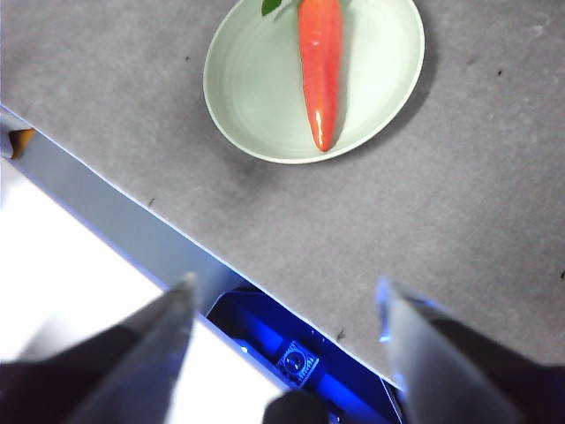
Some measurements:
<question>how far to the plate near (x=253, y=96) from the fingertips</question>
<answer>11.5 in.</answer>
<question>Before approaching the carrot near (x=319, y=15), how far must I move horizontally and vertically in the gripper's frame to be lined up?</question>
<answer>Right by 1.0 in, up by 4.1 in.</answer>
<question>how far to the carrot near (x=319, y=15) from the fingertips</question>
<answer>11.5 in.</answer>
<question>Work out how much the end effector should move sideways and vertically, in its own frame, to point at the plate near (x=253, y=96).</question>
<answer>Left by 1.3 in, up by 1.4 in.</answer>
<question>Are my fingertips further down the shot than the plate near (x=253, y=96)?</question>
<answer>Yes.</answer>
